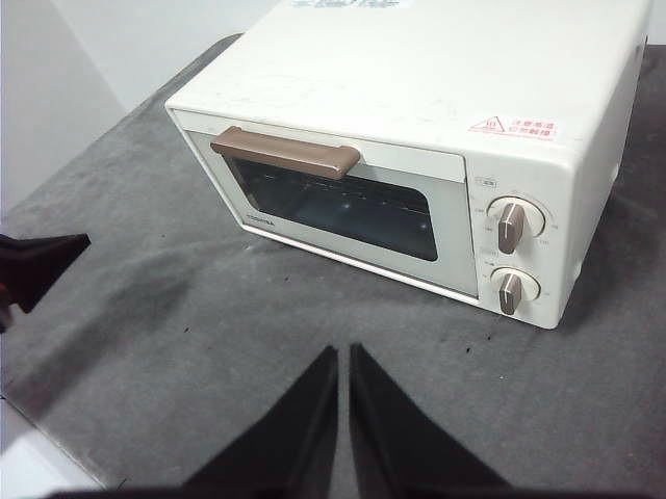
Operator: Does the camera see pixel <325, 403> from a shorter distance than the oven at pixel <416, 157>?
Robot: Yes.
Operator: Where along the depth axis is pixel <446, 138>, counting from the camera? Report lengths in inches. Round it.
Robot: 12 in.
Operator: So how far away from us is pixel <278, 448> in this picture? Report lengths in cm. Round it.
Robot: 8 cm.
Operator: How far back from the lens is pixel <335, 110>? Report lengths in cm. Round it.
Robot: 35 cm.
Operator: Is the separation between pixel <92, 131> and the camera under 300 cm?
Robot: Yes.
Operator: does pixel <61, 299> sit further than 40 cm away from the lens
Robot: Yes.
